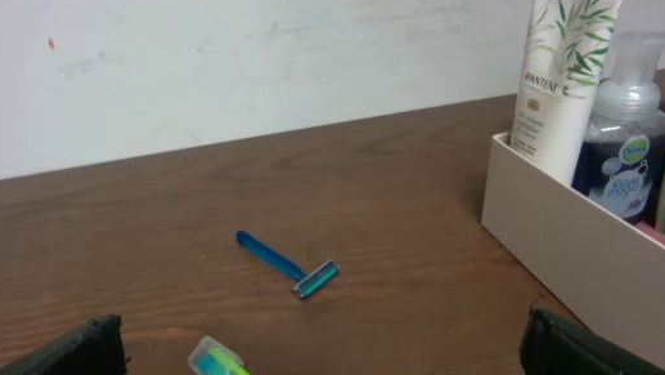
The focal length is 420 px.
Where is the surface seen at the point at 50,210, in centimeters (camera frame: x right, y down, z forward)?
(-33.4, 2.7, 47.7)

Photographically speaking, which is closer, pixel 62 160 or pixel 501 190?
pixel 501 190

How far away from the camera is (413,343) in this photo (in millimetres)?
292

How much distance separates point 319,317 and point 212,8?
1.313 feet

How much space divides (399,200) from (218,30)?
0.32 meters

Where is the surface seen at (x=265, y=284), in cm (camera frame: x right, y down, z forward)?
(-5.7, 8.1, 35.1)

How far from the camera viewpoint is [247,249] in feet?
1.29

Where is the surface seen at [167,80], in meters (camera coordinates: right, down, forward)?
(-0.218, -0.141, 0.541)

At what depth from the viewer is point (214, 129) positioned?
0.59m

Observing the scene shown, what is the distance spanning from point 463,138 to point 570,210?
291 mm

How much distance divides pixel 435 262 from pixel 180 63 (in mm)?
403

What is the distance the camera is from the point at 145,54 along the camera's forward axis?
0.52m

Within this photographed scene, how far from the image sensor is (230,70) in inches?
21.78

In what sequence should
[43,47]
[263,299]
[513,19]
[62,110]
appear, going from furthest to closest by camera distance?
[513,19] > [62,110] > [43,47] > [263,299]

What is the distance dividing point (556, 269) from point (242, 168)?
14.43 inches

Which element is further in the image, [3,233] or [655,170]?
[3,233]

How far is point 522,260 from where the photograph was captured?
0.34 meters

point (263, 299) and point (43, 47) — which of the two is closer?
point (263, 299)

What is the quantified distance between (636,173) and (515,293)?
138 millimetres

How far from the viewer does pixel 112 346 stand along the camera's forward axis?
88 mm

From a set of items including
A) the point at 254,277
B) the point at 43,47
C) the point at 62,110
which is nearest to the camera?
the point at 254,277

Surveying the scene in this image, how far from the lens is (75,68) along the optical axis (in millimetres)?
509

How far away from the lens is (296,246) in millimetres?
390
